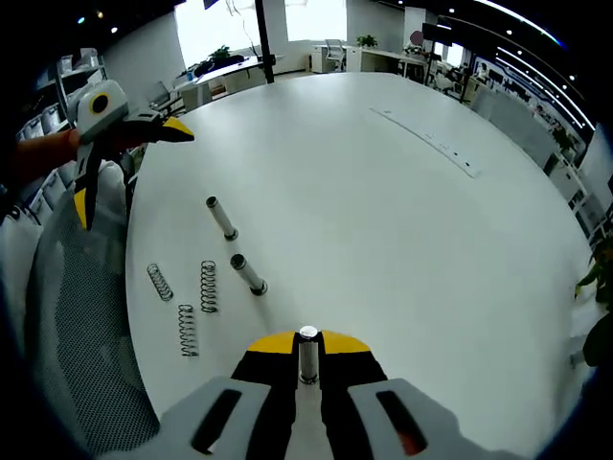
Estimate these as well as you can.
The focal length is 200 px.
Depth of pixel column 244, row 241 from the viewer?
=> 21.7 centimeters
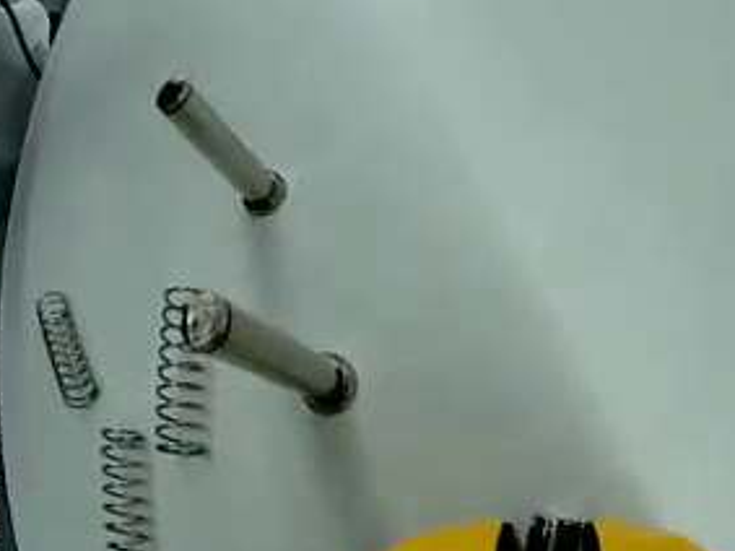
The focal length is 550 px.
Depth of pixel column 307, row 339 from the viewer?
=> 16.5 centimeters
